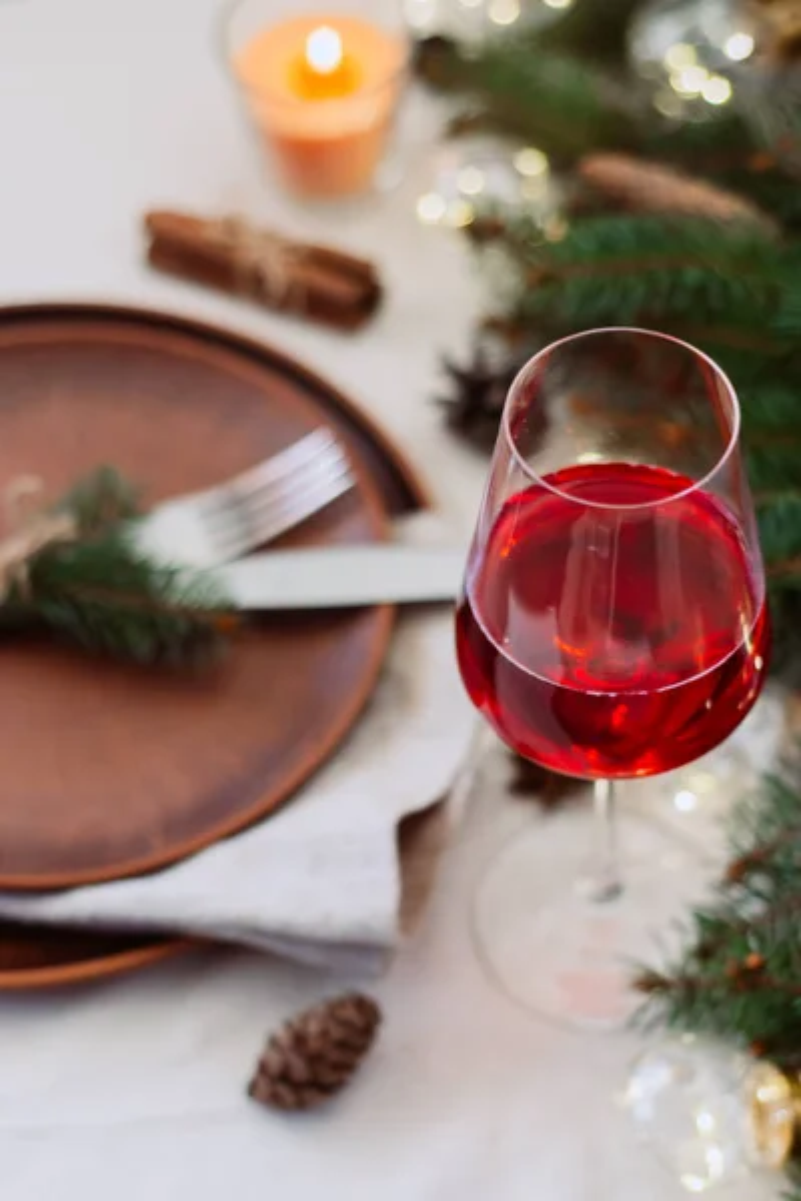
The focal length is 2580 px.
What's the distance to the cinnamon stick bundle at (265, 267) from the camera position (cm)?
Around 96.1 centimetres.
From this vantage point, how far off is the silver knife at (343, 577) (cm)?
Roughly 86.4 centimetres from the viewpoint.
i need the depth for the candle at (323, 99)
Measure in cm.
99.6 centimetres, roughly.
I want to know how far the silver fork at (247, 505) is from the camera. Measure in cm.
The silver fork at (247, 505) sits about 88.6 centimetres away.
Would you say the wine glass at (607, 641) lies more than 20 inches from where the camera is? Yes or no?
yes
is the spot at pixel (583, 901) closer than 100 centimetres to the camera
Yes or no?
yes
